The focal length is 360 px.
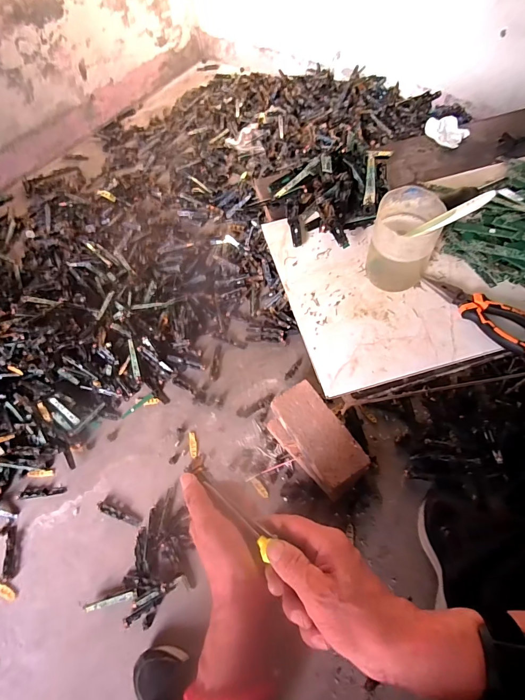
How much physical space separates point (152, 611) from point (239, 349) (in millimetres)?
585

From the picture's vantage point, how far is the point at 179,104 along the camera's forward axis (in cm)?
139.3

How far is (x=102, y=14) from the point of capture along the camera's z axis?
1.19 m

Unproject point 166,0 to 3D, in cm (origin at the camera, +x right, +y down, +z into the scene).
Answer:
(-35.6, -128.9, 132.0)

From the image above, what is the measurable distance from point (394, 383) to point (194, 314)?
66.2cm

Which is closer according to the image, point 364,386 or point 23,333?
point 364,386

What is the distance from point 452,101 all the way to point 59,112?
132.7 cm

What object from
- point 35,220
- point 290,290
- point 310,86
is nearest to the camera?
point 290,290

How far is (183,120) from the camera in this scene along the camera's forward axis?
1357 millimetres

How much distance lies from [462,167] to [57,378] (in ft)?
3.08

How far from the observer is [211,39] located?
4.816 ft

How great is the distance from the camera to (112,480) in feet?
2.66

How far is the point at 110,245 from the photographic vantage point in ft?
3.63

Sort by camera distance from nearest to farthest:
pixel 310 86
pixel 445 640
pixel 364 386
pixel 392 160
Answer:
pixel 445 640 → pixel 364 386 → pixel 392 160 → pixel 310 86

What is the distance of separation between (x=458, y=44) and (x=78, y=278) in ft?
4.28

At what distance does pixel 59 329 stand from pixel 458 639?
0.91 meters

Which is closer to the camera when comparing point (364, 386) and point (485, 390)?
point (364, 386)

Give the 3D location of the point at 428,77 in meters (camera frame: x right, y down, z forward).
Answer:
(0.535, -0.879, 1.156)

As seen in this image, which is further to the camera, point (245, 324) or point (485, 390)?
point (245, 324)

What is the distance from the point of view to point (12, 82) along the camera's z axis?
1114mm

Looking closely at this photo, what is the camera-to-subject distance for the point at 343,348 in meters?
0.44

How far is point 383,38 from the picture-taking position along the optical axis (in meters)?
1.15

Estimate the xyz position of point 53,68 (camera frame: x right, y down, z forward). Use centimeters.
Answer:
(-68.5, -92.2, 117.2)
